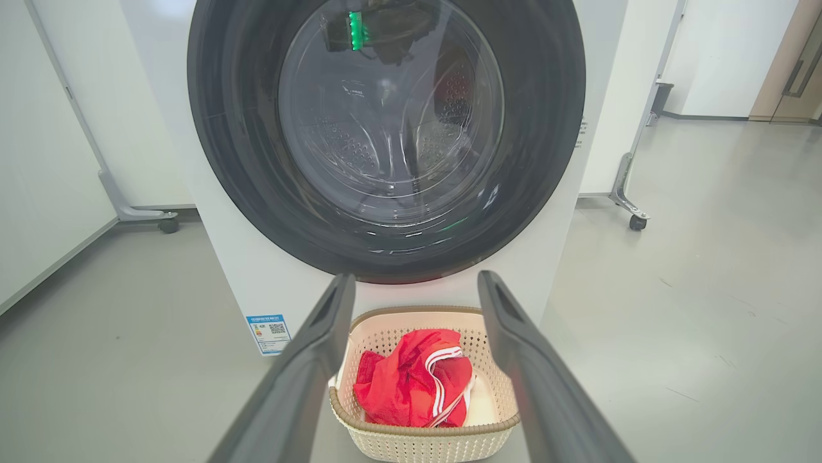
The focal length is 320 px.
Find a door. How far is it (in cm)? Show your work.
Position in the image: (533, 141)
Opposite edges: (200, 141), (575, 141)
Size in pixels = 575 - 200 = 375 px
Real size ≈ 44.6 cm
Distance from the camera = focal length * real size / size in pixels = 320 * 44.6 / 375 = 38.1 cm
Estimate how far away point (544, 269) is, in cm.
54.1
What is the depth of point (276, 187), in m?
0.410
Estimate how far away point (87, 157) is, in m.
0.864
